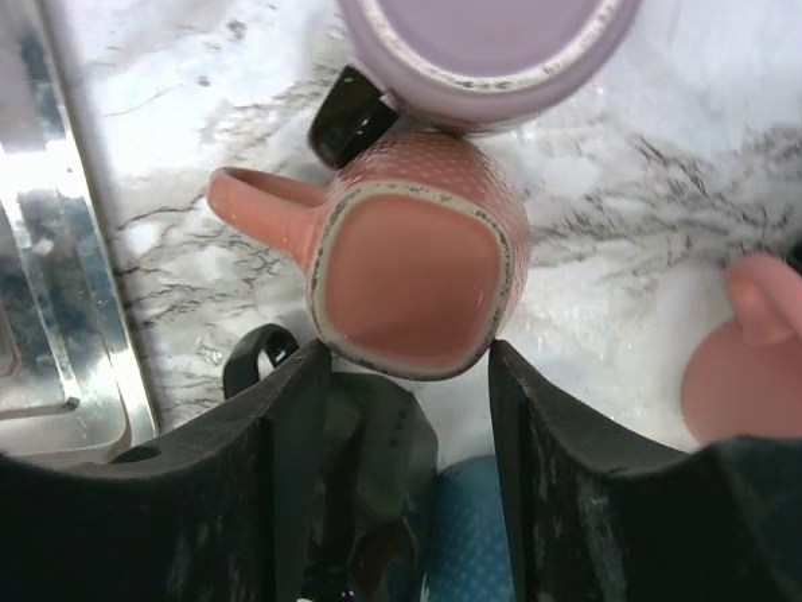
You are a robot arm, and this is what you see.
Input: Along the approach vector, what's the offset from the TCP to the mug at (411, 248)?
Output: Approx. 0.5 inches.
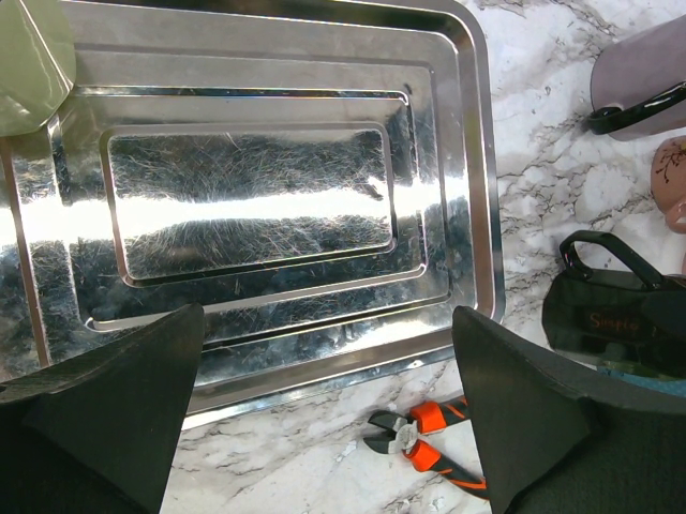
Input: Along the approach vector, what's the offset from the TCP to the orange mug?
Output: Approx. 9.4 inches.
